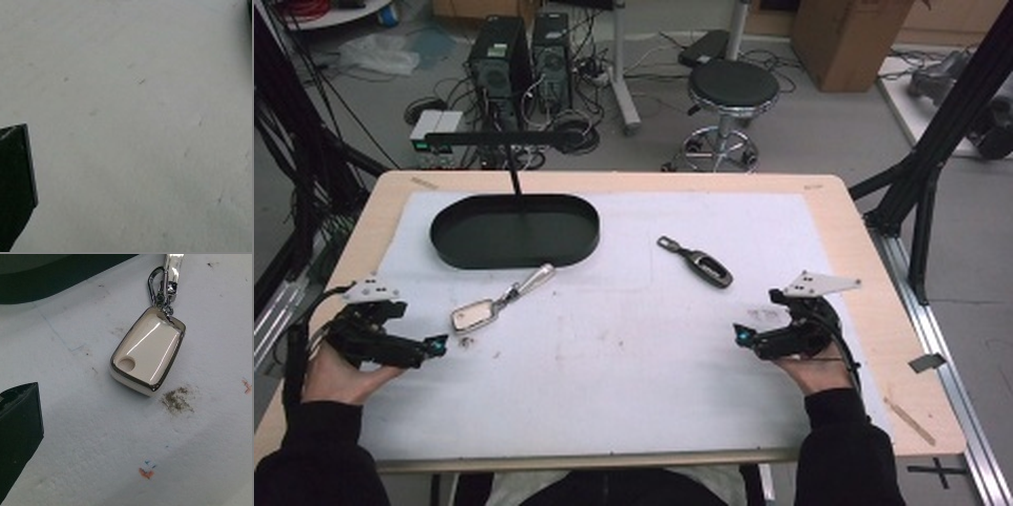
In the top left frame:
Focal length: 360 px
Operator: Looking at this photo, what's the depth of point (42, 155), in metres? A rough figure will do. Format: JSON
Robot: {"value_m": 0.18}
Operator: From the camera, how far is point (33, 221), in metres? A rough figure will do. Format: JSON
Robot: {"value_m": 0.16}
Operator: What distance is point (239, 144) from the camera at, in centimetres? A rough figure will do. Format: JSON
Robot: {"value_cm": 17}
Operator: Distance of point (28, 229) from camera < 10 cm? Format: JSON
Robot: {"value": false}
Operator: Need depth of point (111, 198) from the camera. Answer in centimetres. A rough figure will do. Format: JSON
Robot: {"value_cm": 16}
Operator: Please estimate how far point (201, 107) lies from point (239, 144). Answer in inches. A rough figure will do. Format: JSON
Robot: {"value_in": 1}
